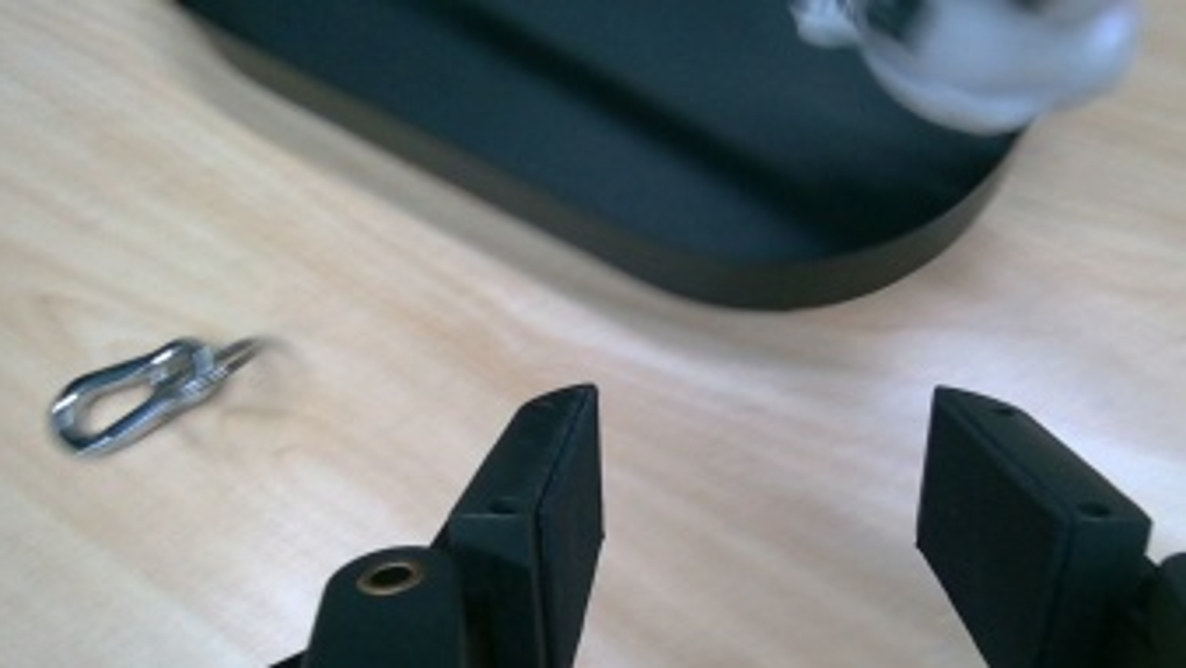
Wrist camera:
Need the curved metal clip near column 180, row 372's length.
I'd guess 5.7 cm.
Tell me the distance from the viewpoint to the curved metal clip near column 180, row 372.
The depth is 20.9 cm.
